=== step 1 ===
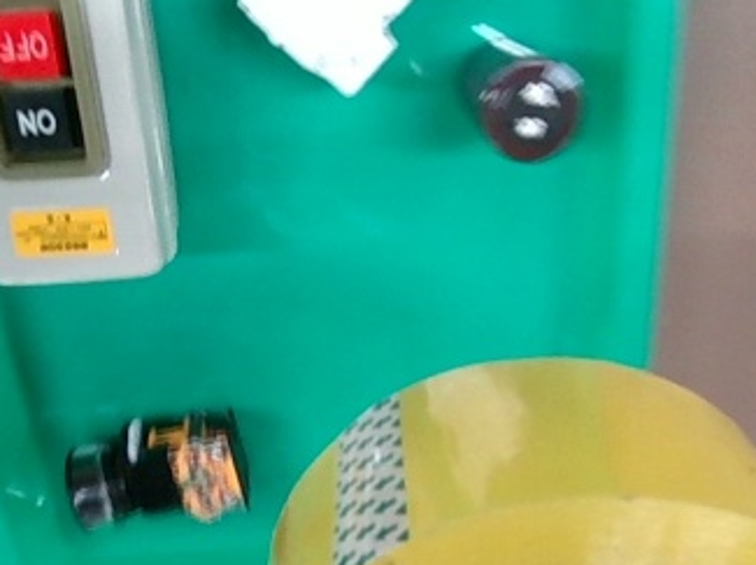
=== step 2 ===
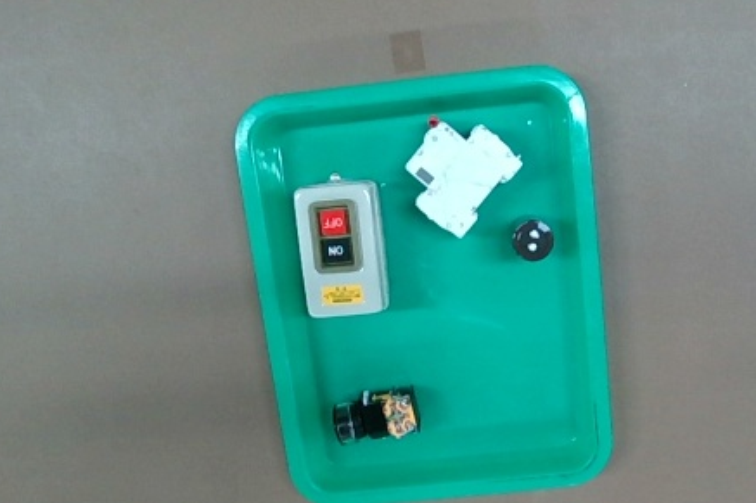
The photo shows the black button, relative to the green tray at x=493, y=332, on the left.
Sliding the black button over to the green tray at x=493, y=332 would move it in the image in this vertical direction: down.
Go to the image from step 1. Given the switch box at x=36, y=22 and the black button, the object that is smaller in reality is the black button.
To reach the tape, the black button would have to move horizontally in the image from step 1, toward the right.
